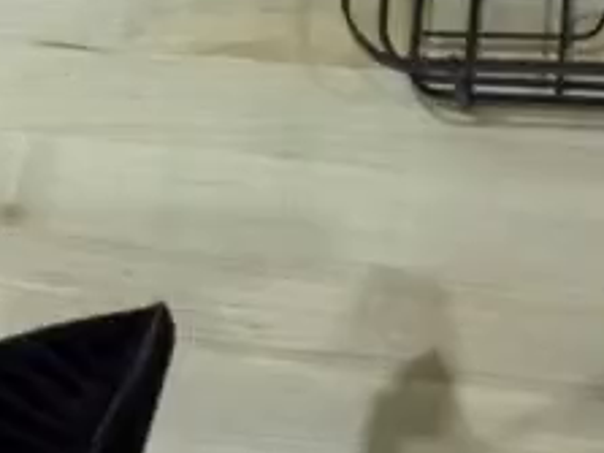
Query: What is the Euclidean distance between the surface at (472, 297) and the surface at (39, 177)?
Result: approximately 21.1 cm
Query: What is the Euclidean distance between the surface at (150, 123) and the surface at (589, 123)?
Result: approximately 20.3 cm
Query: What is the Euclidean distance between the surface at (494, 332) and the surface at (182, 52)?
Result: approximately 19.7 cm
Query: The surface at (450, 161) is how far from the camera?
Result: approximately 44.2 cm
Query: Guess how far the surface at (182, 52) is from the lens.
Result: approximately 47.8 cm
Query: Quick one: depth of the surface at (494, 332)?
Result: approximately 42.3 cm
